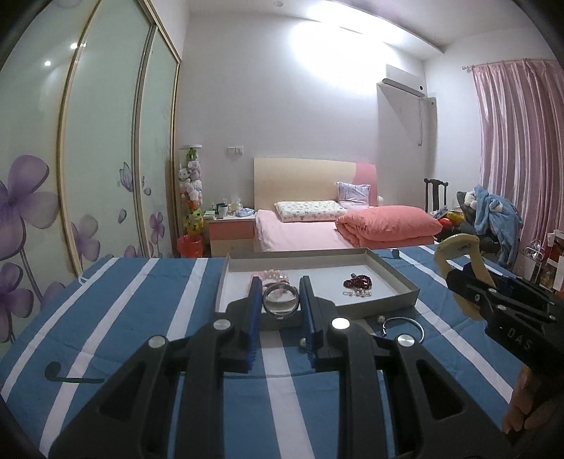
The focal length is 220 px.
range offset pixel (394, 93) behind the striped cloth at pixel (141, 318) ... 198.9 centimeters
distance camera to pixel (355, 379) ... 4.7 centimeters
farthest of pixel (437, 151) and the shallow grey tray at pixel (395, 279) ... Pixel (437, 151)
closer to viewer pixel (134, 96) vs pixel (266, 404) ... Pixel (266, 404)
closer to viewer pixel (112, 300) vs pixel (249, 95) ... Pixel (112, 300)
